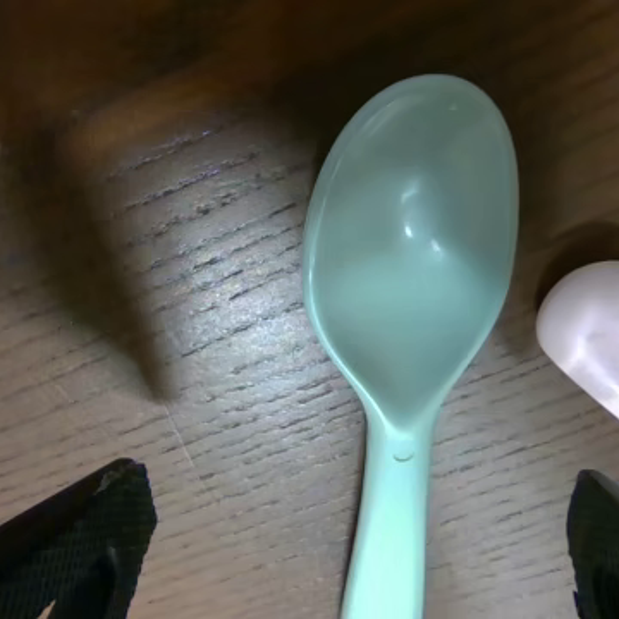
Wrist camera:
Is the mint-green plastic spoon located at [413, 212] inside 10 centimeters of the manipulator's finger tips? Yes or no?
yes
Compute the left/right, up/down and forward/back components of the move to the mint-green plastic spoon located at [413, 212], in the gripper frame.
0.9 centimeters right / 5.0 centimeters up / 0.9 centimeters forward
